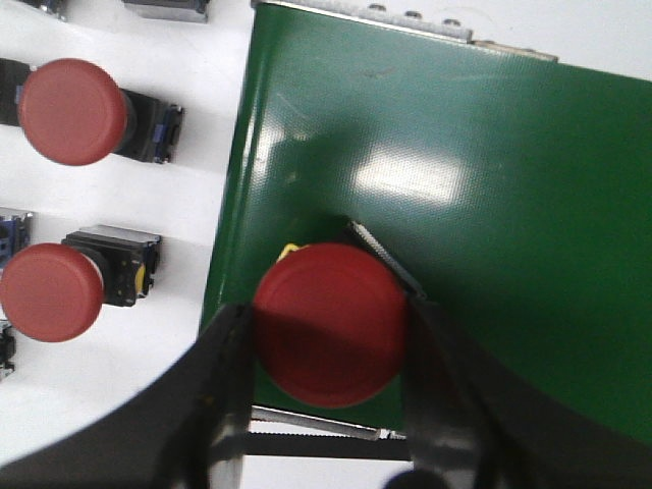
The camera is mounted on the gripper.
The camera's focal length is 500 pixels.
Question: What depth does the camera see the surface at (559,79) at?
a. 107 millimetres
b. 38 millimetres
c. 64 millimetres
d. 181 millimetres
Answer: d

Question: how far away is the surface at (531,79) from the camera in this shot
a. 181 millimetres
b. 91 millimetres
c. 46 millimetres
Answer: a

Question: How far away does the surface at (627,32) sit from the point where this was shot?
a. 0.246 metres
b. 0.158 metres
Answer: a

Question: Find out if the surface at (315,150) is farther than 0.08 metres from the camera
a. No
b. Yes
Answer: b

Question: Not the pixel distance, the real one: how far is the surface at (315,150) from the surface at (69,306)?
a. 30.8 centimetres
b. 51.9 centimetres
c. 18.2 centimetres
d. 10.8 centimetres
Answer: d

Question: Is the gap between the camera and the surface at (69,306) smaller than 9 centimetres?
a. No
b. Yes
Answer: a

